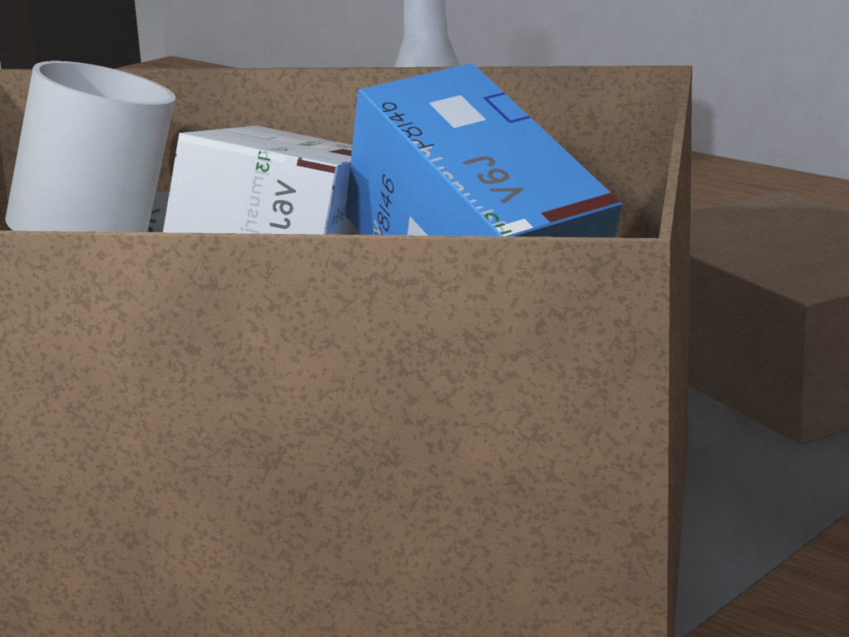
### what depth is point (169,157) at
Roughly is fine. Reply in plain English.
Point (169,157) sits about 973 mm away.

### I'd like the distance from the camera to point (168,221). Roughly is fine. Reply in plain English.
Approximately 805 mm.

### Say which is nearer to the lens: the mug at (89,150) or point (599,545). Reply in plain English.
Going with point (599,545).

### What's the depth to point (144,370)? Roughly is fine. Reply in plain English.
Roughly 688 mm.

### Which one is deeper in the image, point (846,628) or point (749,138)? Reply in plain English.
Point (749,138) is farther.

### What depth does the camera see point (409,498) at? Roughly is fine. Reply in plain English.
Roughly 688 mm.

